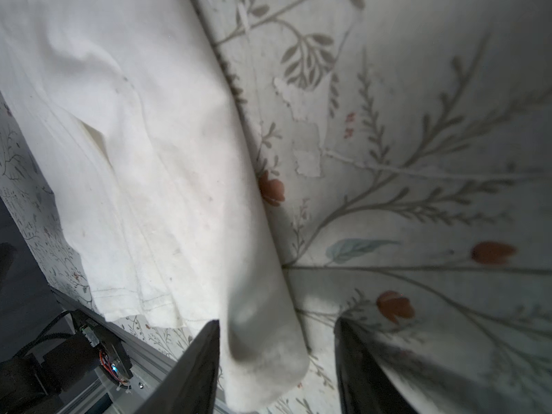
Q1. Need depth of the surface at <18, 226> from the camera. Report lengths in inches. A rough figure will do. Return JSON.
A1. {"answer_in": 19}

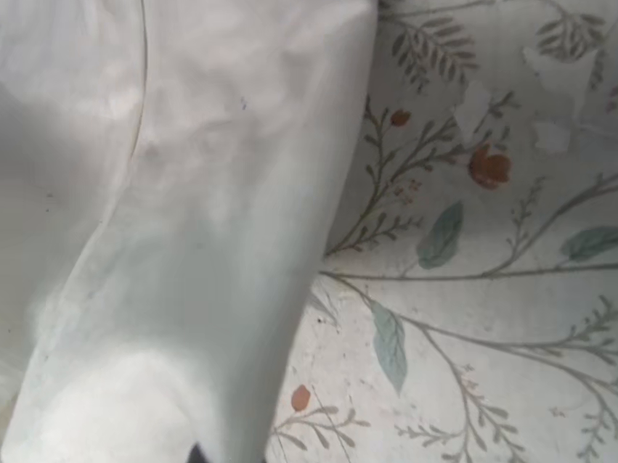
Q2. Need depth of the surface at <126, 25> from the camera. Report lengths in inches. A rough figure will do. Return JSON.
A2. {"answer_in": 8}

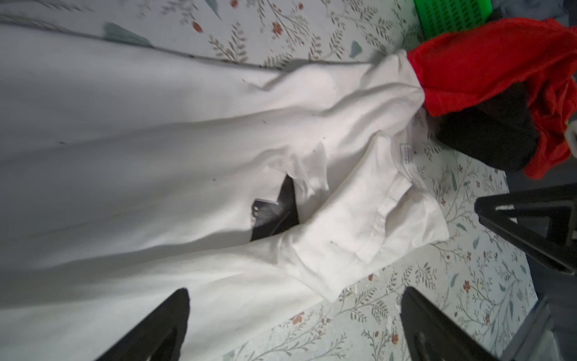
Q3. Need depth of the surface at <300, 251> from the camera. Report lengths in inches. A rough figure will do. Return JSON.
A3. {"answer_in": 7}

